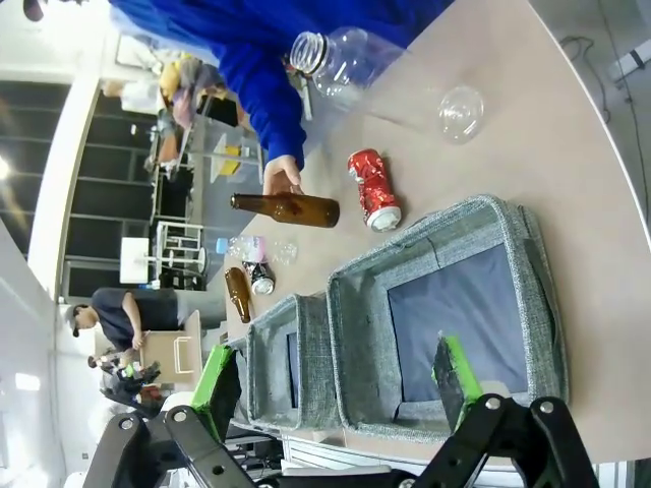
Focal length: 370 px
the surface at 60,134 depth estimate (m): 4.70
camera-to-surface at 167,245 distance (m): 4.71
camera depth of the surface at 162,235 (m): 4.73
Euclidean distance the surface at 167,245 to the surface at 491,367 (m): 4.95
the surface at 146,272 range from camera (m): 4.52
